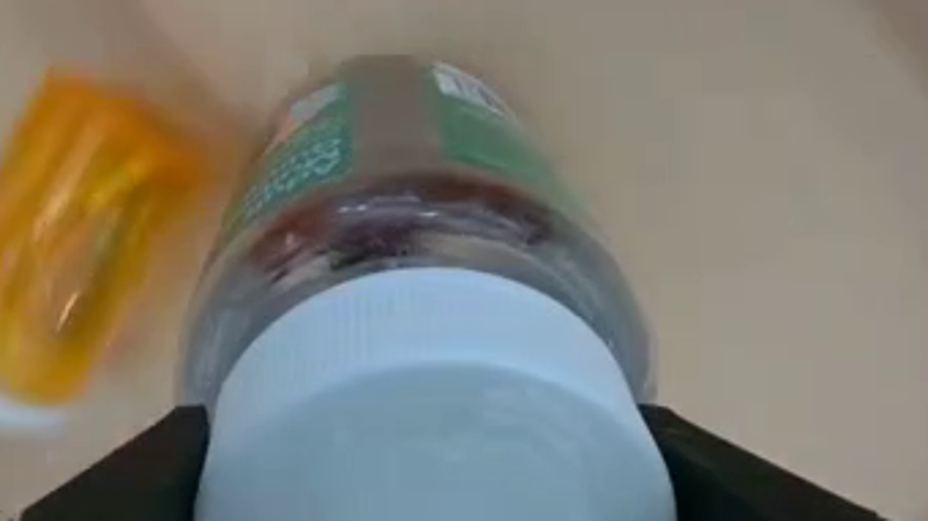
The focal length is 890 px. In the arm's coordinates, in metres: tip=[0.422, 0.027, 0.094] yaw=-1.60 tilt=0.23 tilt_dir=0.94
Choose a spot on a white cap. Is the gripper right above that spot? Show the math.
White cap: at (435, 511)
Going straight down, the gripper lands at: (431, 441)
Offset right in the image ~ 0.003 m
Offset up in the image ~ 0.003 m
Image right, in the arm's axes = (cos(yaw), sin(yaw)) = (cos(-1.60), sin(-1.60)) = (-0.029, -1.000)
Image up, in the arm's axes = (-sin(yaw), cos(yaw)) = (1.000, -0.029)
Move = offset right * image right + offset up * image up = 0.003 * (-0.029, -1.000) + 0.003 * (1.000, -0.029) = (0.003, -0.003) m
Goal = tip + move = (0.422, 0.027) + (0.003, -0.003) = (0.425, 0.024) m
Length of the move = sqrt(0.003**2 + (-0.003)**2) = 0.004 m
Lined up (within 0.02 m)? 0.004 < 0.02, so yes
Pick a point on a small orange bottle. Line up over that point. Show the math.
Small orange bottle: at (9, 315)
Going straight down, the gripper lands at: (431, 441)
Offset right in the image ~ -0.091 m
Offset up in the image ~ -0.004 m
Image right, in the arm's axes = (cos(yaw), sin(yaw)) = (cos(-1.60), sin(-1.60)) = (-0.029, -1.000)
Image up, in the arm's axes = (-sin(yaw), cos(yaw)) = (1.000, -0.029)
Move = offset right * image right + offset up * image up = -0.091 * (-0.029, -1.000) + (-0.004) * (1.000, -0.029) = (-0.001, 0.091) m
Goal = tip + move = (0.422, 0.027) + (-0.001, 0.091) = (0.421, 0.118) m
Length of the move = sqrt((-0.001)**2 + 0.091**2) = 0.091 m
Lined up before the move (within 0.02 m)? 0.091 >= 0.02, so no
